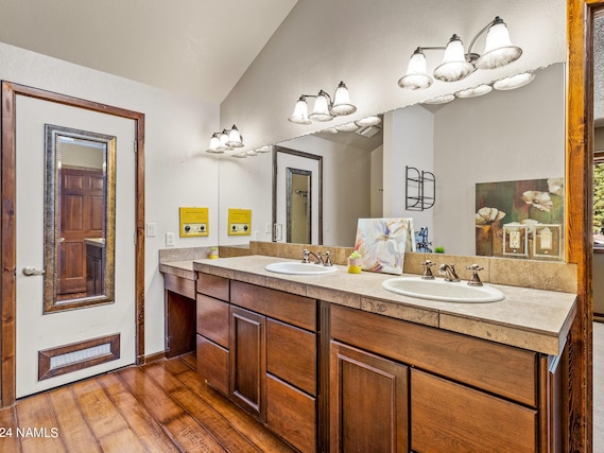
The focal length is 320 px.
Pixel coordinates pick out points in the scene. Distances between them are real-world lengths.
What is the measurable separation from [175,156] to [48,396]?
79.1 inches

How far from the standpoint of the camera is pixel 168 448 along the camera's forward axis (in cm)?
173

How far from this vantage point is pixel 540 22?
138cm

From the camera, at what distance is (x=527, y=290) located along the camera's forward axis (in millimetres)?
1384

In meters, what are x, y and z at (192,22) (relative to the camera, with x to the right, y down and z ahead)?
(-0.81, -1.53, 2.46)

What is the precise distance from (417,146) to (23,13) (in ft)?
8.41

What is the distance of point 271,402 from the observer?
1.75m

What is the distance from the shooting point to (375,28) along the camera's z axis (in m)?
1.99

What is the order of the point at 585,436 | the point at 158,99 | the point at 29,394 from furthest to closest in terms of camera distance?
the point at 158,99, the point at 29,394, the point at 585,436

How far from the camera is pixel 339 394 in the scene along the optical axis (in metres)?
1.41

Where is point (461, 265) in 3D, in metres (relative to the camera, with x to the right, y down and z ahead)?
(0.82, 0.20, 1.64)

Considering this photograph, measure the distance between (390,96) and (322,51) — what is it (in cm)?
73

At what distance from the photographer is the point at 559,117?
4.54 feet

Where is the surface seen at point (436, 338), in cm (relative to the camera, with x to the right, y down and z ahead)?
(46, 38, 109)

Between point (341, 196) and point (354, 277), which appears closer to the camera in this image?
point (354, 277)

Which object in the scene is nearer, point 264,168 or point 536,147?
point 536,147

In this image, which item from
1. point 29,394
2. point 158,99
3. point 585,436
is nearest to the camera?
point 585,436

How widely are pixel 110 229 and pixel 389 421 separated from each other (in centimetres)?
238

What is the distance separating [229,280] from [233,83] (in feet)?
6.52

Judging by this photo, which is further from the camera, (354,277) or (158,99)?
(158,99)

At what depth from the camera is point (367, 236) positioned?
2005 mm

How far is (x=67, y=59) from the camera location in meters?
2.37

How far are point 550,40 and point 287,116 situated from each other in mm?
1762
